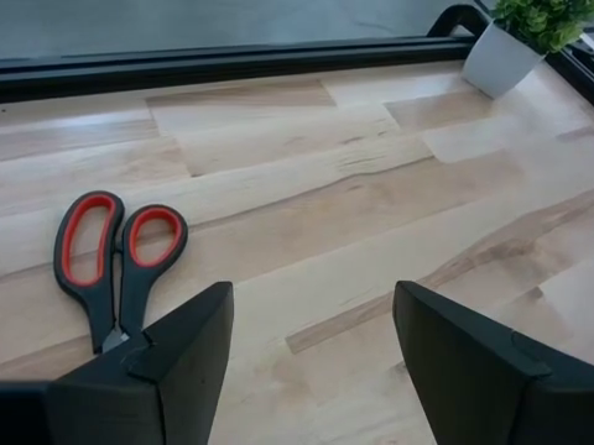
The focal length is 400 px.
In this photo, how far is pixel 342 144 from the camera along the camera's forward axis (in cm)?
36.3

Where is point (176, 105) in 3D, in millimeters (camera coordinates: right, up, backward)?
(-99, 95, -323)

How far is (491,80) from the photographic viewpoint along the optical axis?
0.479 meters

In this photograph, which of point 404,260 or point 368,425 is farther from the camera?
point 404,260

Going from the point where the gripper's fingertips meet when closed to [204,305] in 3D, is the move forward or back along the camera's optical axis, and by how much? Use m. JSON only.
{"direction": "back", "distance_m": 0.023}

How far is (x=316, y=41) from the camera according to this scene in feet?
1.355

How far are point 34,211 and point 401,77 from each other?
386mm

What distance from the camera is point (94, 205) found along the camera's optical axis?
9.82 inches

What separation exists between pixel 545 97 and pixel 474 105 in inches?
5.55

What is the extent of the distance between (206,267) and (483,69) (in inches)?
16.15

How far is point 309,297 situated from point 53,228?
0.167 meters

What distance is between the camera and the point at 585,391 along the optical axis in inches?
2.01

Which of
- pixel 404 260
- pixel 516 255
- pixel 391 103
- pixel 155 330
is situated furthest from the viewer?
pixel 391 103

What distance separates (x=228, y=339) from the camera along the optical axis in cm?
9.7

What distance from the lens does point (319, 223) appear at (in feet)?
1.002

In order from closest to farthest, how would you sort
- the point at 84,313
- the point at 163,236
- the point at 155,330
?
the point at 155,330, the point at 84,313, the point at 163,236

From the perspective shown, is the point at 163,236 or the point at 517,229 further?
the point at 517,229

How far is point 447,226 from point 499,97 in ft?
0.791

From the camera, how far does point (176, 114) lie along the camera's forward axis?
319mm

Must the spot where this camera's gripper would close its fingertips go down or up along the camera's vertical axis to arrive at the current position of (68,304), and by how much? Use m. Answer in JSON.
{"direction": "down", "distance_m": 0.026}

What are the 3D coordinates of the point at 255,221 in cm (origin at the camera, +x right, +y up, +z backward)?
(-3.0, 0.0, -28.8)

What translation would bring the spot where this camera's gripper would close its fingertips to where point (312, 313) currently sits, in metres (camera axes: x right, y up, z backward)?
(0.004, -0.040, -0.153)

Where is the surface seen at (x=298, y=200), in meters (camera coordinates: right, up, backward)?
(0.001, 0.017, -0.311)

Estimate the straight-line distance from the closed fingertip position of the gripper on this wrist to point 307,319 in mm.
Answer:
155

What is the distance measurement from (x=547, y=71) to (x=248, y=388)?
0.615 m

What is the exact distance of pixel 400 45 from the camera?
0.463 m

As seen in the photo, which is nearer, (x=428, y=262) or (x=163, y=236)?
(x=163, y=236)
